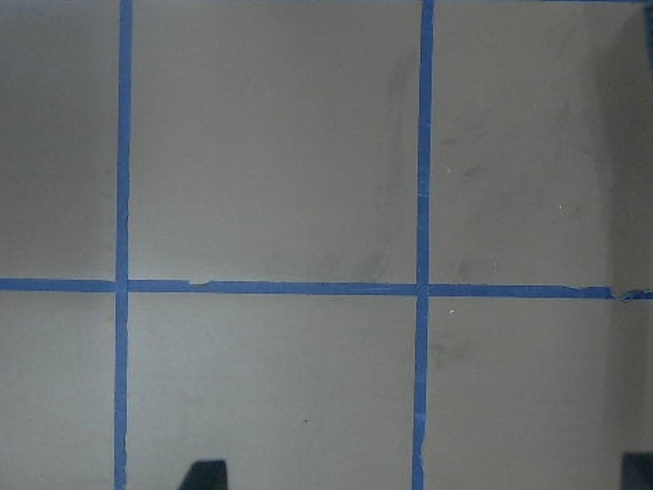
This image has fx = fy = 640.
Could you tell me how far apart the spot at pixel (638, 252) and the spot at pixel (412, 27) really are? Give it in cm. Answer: 25.9 cm
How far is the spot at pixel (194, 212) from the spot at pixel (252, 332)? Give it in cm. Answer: 10.9 cm
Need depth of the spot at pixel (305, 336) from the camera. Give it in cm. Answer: 53.2 cm
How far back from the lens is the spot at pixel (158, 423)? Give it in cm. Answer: 54.6 cm
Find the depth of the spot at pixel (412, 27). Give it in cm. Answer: 51.2 cm
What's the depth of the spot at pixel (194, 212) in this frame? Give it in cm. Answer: 53.5 cm
